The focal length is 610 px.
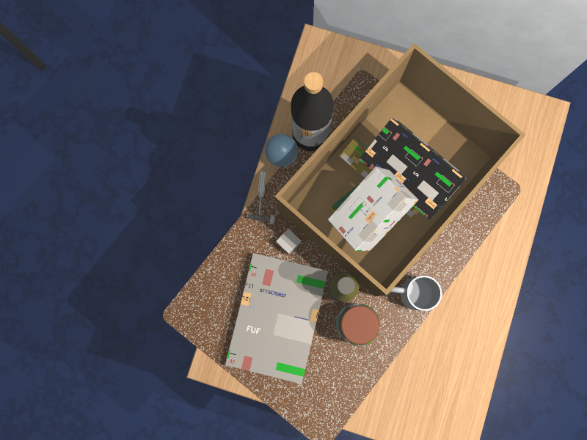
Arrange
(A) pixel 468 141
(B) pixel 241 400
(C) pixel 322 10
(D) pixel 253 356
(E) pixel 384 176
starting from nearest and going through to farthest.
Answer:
(E) pixel 384 176, (D) pixel 253 356, (A) pixel 468 141, (C) pixel 322 10, (B) pixel 241 400

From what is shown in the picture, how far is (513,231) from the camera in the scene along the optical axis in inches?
48.58

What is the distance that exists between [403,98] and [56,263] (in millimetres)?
1412

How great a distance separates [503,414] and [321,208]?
4.012 ft

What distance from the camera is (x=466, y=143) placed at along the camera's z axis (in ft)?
4.122

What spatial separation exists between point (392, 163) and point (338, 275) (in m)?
0.224

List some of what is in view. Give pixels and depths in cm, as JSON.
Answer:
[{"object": "block", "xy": [288, 241], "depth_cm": 120.1}, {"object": "book", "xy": [276, 318], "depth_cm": 118.8}, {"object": "bolt", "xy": [263, 218], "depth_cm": 122.9}, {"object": "mug", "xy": [420, 292], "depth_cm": 121.5}]

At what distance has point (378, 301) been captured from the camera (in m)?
1.218

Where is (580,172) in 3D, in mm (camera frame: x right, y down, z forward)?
(1005, -166, 2142)

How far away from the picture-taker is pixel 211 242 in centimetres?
212.5

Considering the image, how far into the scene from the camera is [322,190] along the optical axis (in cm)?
124.7

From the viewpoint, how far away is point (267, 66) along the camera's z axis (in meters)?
2.209

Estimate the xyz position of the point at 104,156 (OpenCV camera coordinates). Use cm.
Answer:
(-67.2, -22.6, 217.1)

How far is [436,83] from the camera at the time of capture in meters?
1.164

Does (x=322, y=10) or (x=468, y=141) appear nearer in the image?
(x=468, y=141)

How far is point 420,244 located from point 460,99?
0.282 metres

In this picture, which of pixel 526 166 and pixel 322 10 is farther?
pixel 322 10

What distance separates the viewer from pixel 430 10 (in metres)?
1.293
